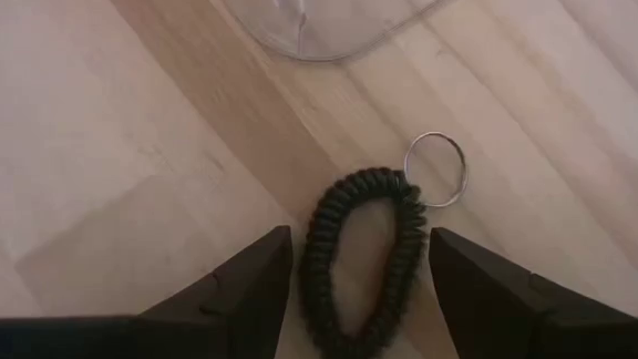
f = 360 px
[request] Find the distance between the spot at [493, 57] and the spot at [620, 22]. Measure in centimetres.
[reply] 6.0
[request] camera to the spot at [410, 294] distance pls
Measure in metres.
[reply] 0.110
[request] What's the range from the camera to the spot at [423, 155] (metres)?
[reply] 0.121
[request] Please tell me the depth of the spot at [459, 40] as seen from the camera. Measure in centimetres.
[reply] 13.1
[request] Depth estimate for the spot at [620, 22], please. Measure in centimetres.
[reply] 14.0
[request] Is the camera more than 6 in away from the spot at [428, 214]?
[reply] No
